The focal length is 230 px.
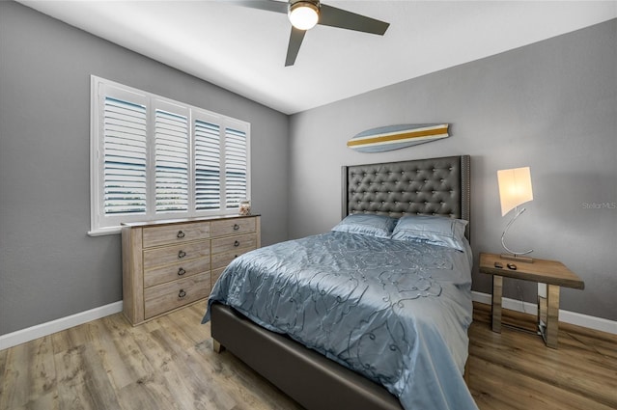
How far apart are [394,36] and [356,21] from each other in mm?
812

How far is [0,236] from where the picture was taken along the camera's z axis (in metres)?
1.75

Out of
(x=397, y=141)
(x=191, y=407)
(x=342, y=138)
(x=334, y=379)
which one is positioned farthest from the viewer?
(x=342, y=138)

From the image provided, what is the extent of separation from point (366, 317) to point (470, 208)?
217cm

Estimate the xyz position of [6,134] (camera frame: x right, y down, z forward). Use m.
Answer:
(-2.27, -0.53, 1.76)

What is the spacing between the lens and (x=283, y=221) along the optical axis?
13.7ft

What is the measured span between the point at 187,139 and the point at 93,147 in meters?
0.90

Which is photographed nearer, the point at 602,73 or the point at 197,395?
the point at 197,395

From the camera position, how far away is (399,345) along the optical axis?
966 millimetres

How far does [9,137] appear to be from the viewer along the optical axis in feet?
5.79

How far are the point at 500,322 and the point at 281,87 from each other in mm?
3440

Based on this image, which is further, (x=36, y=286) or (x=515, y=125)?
(x=515, y=125)

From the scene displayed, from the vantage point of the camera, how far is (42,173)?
190 centimetres

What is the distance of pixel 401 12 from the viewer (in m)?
1.85

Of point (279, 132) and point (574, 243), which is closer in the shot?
point (574, 243)

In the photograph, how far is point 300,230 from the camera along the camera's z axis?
13.4 ft

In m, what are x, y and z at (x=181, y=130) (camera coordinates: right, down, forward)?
(-1.50, -0.88, 2.77)

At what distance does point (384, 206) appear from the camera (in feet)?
9.98

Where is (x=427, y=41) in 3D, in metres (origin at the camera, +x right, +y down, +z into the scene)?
(1.11, -1.53, 2.20)

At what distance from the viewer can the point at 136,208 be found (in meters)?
2.42

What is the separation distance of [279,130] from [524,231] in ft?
11.6

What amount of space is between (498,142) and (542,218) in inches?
32.9

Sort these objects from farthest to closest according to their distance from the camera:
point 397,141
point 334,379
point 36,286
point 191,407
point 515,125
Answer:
point 397,141 > point 515,125 > point 36,286 > point 191,407 > point 334,379
